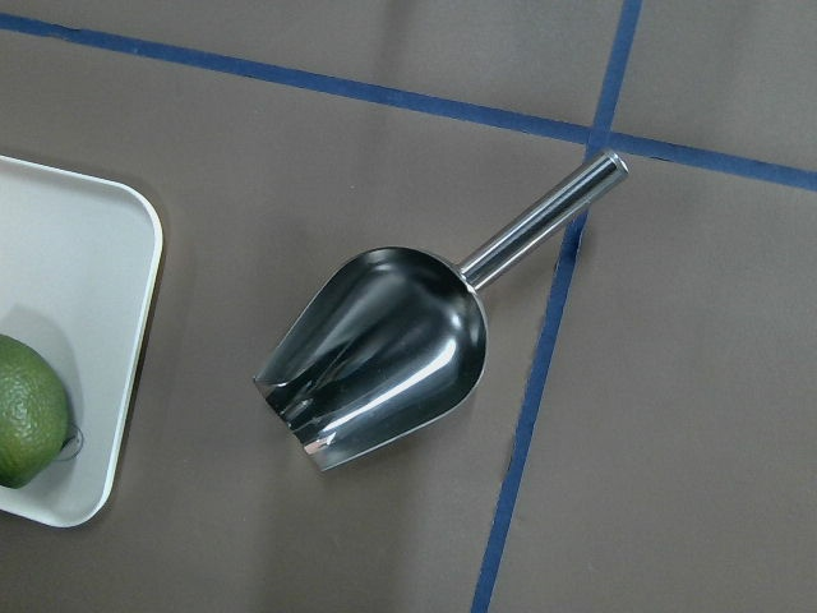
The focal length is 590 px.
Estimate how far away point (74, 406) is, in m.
0.38
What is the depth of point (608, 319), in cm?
34.1
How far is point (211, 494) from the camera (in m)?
0.38
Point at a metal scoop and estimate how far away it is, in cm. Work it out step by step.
Pixel: (384, 358)
Endpoints: (287, 426), (620, 158)
Size in pixels = √((620 - 287)² + (426 - 158)²) = 427 px
Real size ≈ 23.9 cm
Distance = focal length · real size / size in pixels = 590 · 23.9 / 427 = 33.0 cm
